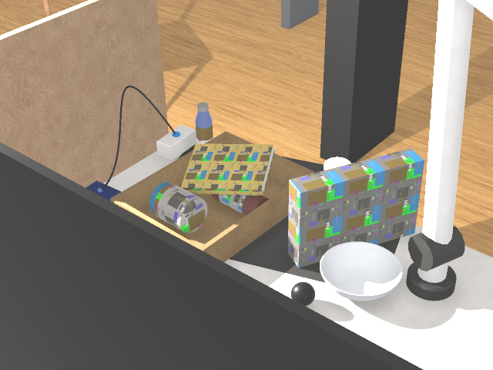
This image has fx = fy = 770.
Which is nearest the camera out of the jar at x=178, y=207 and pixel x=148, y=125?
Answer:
the jar at x=178, y=207
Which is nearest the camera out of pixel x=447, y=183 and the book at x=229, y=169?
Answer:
pixel x=447, y=183
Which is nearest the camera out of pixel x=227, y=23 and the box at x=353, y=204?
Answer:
the box at x=353, y=204
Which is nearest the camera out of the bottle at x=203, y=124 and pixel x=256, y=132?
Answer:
the bottle at x=203, y=124
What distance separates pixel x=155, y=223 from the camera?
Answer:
about 5.7 ft
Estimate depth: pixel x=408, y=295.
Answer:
about 5.3 ft
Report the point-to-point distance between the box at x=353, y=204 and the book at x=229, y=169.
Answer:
about 1.1 ft
